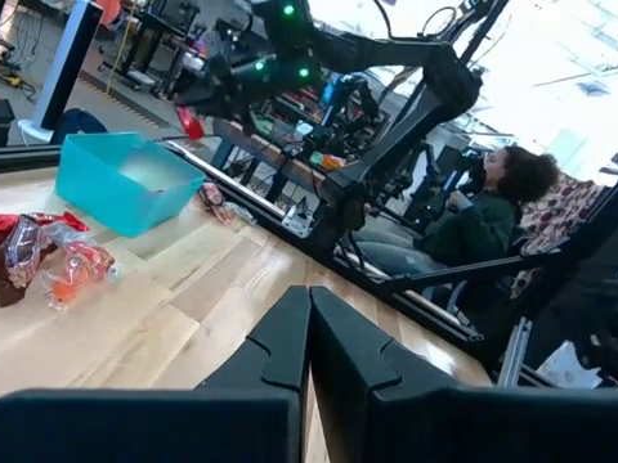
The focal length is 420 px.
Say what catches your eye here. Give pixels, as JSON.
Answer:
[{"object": "person", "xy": [478, 211]}]

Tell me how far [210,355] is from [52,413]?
13.91 inches

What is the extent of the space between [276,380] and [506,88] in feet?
16.744

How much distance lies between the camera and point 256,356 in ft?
0.218

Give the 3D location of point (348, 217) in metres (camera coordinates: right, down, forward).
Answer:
(0.067, -0.024, 0.746)

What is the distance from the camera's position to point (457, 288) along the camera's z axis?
2.757ft

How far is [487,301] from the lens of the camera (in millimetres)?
832

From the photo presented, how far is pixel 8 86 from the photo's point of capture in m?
3.101

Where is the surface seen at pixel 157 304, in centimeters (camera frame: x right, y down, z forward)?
(-14.4, 6.9, 38.4)

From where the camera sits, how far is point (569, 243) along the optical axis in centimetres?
71.7

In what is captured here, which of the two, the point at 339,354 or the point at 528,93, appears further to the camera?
the point at 528,93

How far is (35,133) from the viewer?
8.686ft

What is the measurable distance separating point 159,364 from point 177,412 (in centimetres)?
31.9

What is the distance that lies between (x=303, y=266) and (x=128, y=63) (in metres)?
4.628

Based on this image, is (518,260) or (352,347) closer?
(352,347)

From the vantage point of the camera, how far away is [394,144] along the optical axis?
73.1cm

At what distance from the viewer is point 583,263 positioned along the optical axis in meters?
0.729

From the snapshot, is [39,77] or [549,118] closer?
[39,77]
